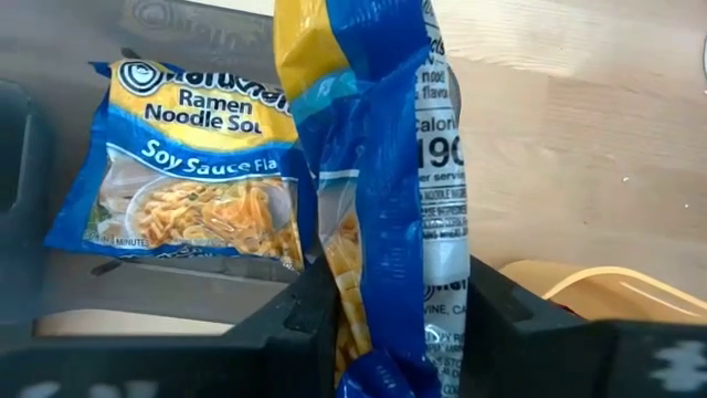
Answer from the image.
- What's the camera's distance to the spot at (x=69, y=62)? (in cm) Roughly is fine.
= 21
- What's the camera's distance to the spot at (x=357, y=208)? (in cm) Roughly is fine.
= 7
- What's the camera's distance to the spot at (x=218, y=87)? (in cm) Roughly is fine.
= 18
